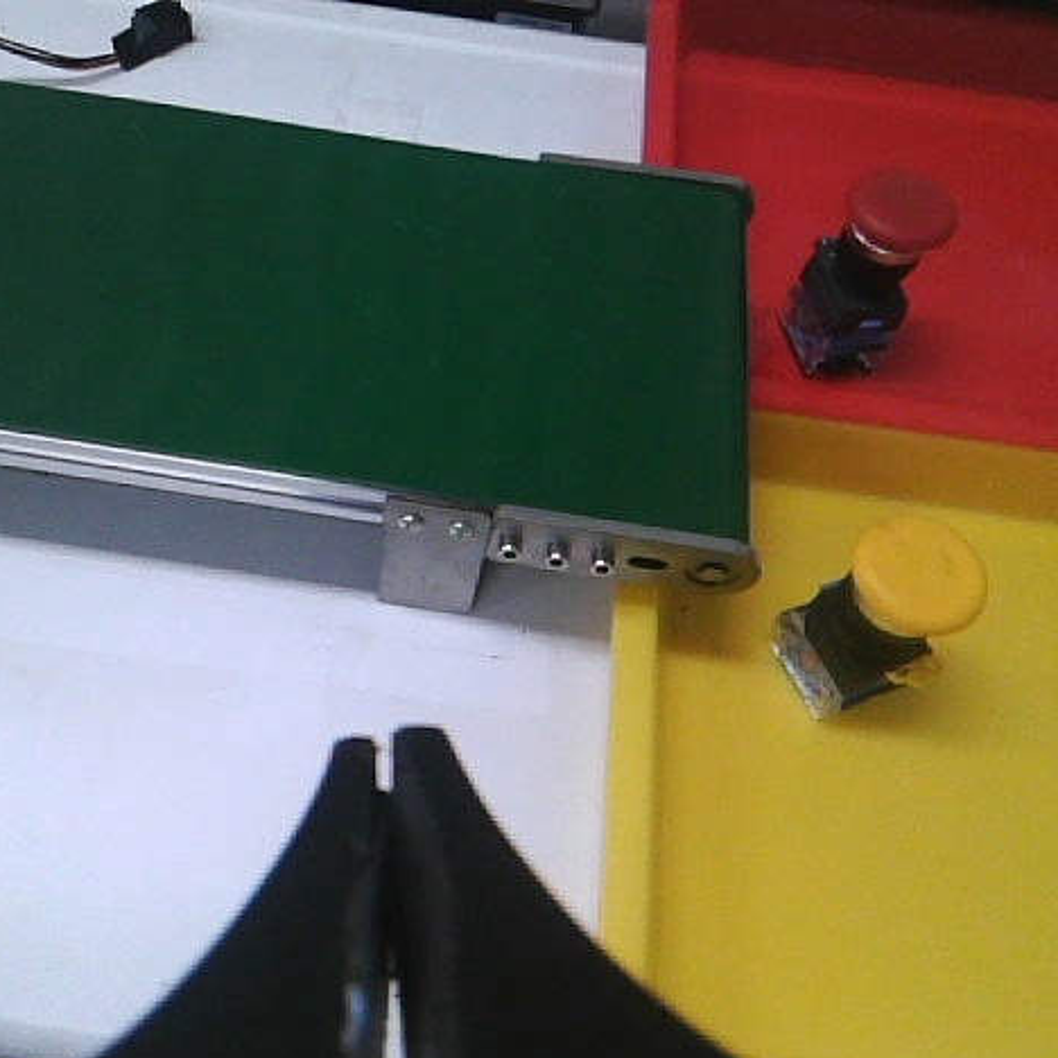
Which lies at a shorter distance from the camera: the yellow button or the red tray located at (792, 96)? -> yellow button
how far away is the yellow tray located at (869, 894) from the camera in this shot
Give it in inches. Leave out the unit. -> 14
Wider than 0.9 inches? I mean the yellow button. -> Yes.
